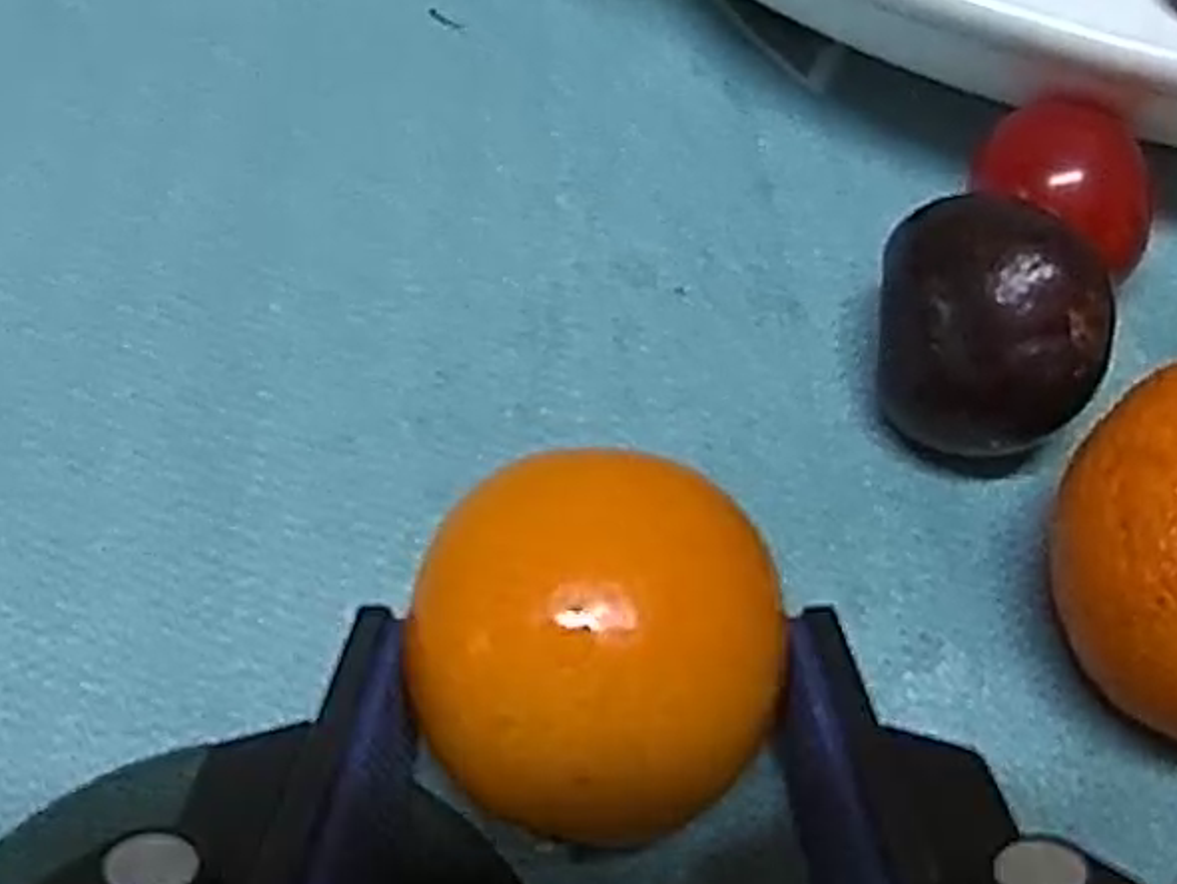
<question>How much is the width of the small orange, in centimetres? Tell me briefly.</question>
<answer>Somewhere near 3.5 cm.</answer>
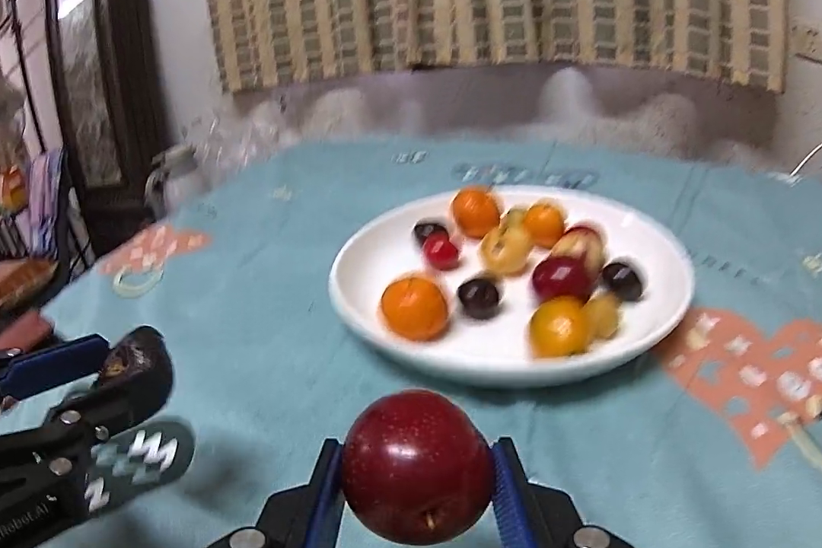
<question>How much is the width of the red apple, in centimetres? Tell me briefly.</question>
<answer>Somewhere near 3.7 cm.</answer>
